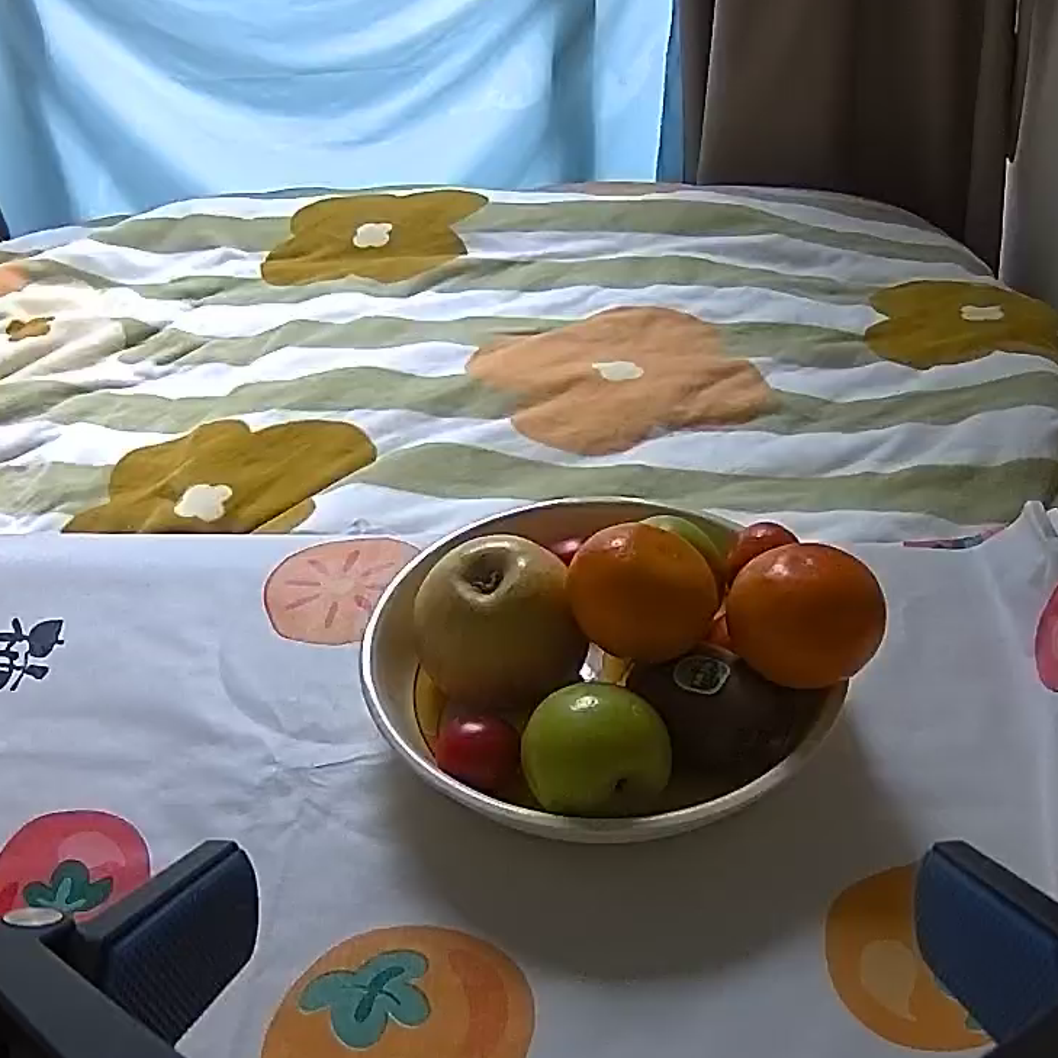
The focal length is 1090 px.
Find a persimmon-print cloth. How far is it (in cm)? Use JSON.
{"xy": [454, 978], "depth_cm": 35.8}
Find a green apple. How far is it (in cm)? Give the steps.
Location: (591, 743)
Endpoints: (521, 748), (669, 748)
Size in the image = 669 − 521 = 148 px
Real size ≈ 5.3 cm
Distance from the camera = focal length × real size ÷ size in the image = 1090 × 5.3 ÷ 148 = 39.0 cm
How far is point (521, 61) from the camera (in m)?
1.568
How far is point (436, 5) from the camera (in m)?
1.500
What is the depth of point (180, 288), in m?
1.237
